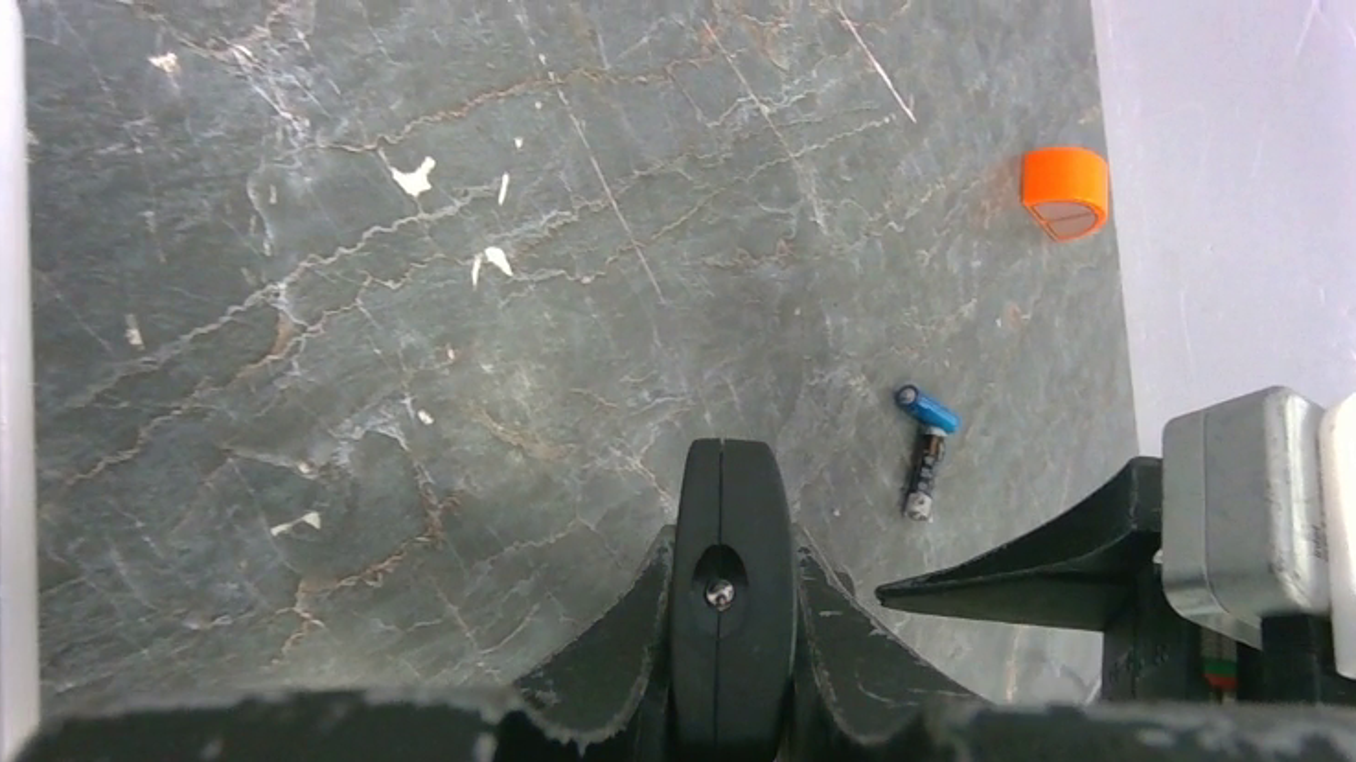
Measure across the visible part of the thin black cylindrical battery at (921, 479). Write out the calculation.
Real size ~ 4.2 cm
Endpoints: (913, 520), (933, 428)
Apparent size = sqrt((933 - 913)**2 + (520 - 428)**2) = 94 px
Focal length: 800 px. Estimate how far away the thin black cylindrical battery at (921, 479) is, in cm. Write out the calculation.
Depth = focal length * real size / apparent size = 800 * 4.2 / 94 = 35.7 cm
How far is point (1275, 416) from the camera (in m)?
0.14
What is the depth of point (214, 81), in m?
0.14
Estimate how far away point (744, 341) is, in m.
0.26
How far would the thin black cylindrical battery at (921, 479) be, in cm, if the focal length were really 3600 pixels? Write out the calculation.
Depth = focal length * real size / apparent size = 3600 * 4.2 / 94 = 160.9 cm
